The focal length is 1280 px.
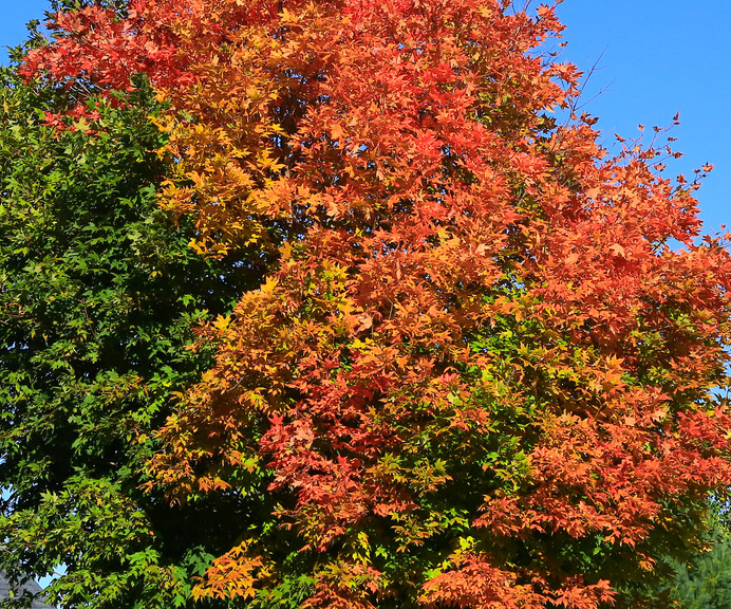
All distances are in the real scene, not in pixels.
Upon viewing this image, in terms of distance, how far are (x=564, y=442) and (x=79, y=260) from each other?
5.40 meters

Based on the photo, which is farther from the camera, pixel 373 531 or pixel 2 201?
pixel 2 201

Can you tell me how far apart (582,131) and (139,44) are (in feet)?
16.5

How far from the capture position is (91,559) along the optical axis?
13.0m

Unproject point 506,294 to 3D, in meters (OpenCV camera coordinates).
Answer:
(1.42, -0.10, 12.95)

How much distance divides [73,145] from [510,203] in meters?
4.76

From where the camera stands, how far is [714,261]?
13078 millimetres

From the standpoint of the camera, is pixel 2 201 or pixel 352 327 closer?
pixel 352 327

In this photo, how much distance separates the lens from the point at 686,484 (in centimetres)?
1259

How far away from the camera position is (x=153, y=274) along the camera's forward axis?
1315cm

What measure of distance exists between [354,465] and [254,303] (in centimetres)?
176

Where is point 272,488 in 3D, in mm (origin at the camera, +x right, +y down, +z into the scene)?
(-841, 1656, 11469)

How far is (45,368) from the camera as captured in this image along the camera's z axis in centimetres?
1393

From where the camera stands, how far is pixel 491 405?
456 inches

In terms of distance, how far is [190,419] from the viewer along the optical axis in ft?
40.3

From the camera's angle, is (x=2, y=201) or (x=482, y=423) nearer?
(x=482, y=423)

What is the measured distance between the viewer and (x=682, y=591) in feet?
73.0

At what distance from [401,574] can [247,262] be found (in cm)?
388

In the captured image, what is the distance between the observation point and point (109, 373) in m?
13.1

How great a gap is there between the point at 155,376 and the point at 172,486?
117 centimetres

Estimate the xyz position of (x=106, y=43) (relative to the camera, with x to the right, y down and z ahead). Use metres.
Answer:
(-2.94, -2.95, 14.97)
